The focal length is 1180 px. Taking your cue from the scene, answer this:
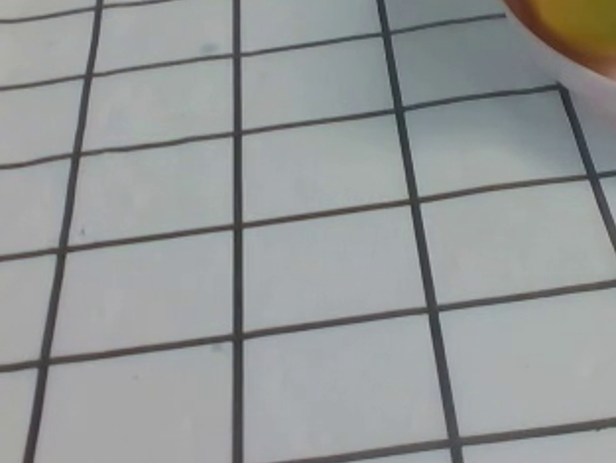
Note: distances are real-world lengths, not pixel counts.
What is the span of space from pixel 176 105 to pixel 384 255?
0.336 feet

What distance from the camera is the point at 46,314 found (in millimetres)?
321

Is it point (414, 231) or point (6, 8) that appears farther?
point (6, 8)

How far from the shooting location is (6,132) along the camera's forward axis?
385 millimetres

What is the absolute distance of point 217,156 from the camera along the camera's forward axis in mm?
357

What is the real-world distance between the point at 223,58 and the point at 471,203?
11.5cm

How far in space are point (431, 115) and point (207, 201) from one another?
7.2 centimetres

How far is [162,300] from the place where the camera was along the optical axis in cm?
31.7

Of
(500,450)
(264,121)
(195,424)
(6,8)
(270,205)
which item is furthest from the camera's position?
(6,8)

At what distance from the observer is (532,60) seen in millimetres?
364

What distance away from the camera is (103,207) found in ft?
1.146

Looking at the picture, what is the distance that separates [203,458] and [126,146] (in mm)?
125

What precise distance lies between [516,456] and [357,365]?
0.152 feet

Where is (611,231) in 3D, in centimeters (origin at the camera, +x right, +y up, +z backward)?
(7.8, 0.0, -30.5)

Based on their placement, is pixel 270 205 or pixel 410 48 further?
pixel 410 48

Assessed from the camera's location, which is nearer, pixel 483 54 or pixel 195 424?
pixel 195 424

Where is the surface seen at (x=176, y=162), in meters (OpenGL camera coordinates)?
(-0.040, 0.021, -0.358)

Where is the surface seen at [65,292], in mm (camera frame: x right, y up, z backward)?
(-66, -16, -326)

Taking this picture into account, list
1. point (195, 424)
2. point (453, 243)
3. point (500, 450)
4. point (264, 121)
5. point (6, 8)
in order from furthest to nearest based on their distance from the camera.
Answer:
point (6, 8)
point (264, 121)
point (453, 243)
point (195, 424)
point (500, 450)

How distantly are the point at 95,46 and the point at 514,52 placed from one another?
14.6 centimetres

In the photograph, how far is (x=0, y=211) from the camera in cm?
35.6

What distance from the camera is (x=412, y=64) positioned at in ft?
1.226

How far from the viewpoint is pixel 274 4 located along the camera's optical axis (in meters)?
0.413
